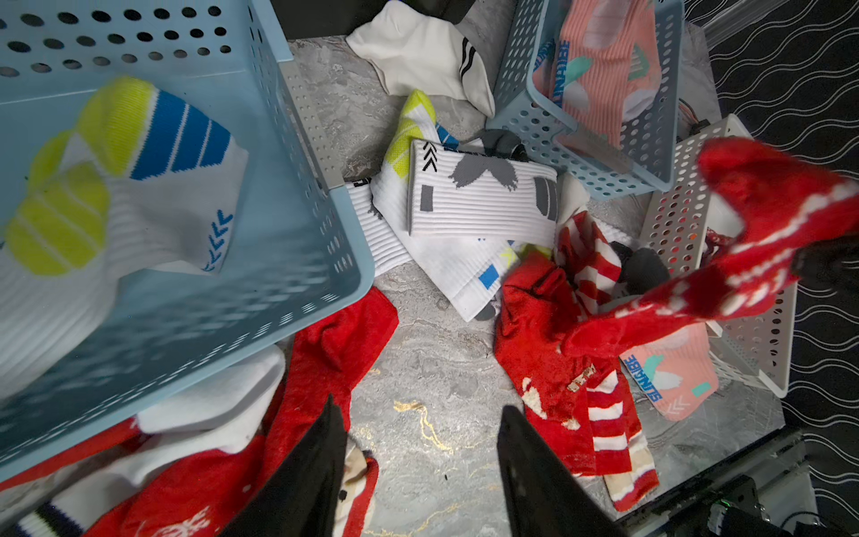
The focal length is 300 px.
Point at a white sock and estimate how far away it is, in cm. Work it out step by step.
Position in the image: (418, 53)
Opposite edges: (398, 94), (465, 37)
Span in pixels = √((465 − 398)² + (94 − 37)²) = 88 px
Actual span ≈ 8.6 cm
Depth = focal length × actual span / span in pixels = 300 × 8.6 / 88 = 29.3 cm
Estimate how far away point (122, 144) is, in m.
0.15
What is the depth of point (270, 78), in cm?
20.9
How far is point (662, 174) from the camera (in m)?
0.34
